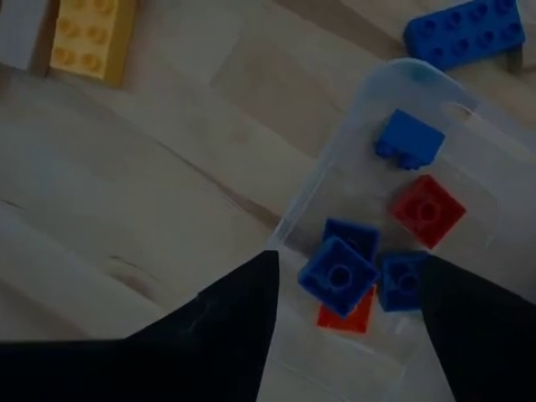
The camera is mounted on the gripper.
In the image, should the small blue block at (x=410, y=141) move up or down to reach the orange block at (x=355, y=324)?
Down.
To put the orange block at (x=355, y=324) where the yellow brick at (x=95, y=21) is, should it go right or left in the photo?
Left.
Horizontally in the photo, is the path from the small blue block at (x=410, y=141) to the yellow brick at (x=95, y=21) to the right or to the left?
Left.
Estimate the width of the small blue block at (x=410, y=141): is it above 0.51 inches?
Yes.
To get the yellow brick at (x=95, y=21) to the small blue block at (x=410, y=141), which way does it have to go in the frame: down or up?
Down.
